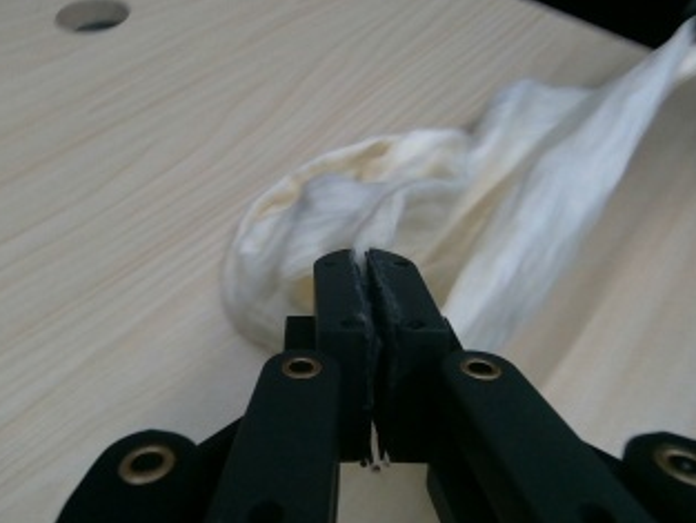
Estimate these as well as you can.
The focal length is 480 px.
Question: Distance between the surface at (332, 119) and the surface at (672, 334) please
No need to be exact.
Answer: 196mm

Question: Check: the surface at (205, 107) nearer than 200mm to camera? Answer yes or no.
Answer: no

Question: Tell me the distance from the camera to the surface at (672, 334). No need to be exact.
Answer: 211mm

Question: Check whether the surface at (414, 328) lies at a greater depth than the surface at (245, 239). Answer yes or no.
Answer: no

Question: What depth would a depth sensor at the camera report for the surface at (445, 379)? No need to be exact.
Answer: 72mm

Question: I'd like the distance from the camera to the surface at (514, 239). No need to be exact.
Answer: 161mm

Question: Please compute the straight-line distance between the surface at (205, 107) and the surface at (414, 328). No need to be exact.
Answer: 237mm

Question: Estimate depth: the surface at (332, 119). No need to be exact.
Answer: 278mm

